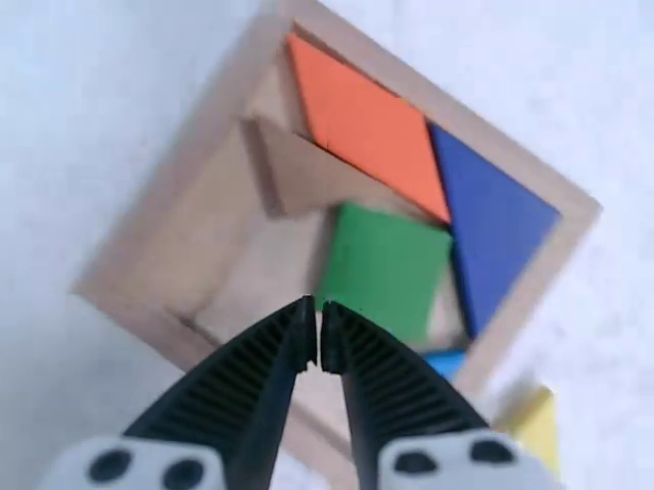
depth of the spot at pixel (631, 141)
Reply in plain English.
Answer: Somewhere near 6.0 inches.
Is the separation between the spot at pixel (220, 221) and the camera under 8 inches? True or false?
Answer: True.
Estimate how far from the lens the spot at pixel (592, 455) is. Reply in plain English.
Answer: Roughly 5.9 inches from the viewpoint.
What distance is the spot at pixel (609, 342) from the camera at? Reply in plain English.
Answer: Close to 6.0 inches.
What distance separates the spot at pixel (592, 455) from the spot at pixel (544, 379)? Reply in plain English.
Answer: Somewhere around 1.2 inches.
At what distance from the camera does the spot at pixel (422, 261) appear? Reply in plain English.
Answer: I'd say 5.7 inches.
